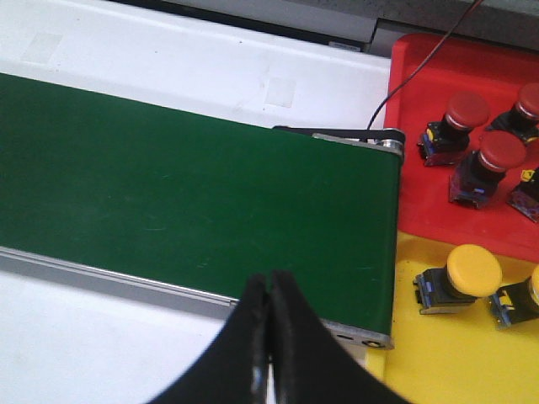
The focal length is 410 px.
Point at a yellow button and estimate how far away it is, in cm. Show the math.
Pixel: (474, 269)
Edge pixels: (448, 270), (501, 270)
Span in the image = 501 - 448 = 53 px
True span: about 3.7 cm
Distance = focal length * true span / span in the image = 410 * 3.7 / 53 = 28.6 cm
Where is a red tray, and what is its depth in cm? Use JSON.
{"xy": [489, 71], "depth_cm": 47.2}
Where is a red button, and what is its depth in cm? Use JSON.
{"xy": [468, 109], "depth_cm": 36.4}
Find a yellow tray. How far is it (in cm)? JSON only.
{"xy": [448, 358], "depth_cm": 33.8}
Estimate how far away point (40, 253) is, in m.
0.291
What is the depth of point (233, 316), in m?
0.088
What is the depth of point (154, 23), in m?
0.510
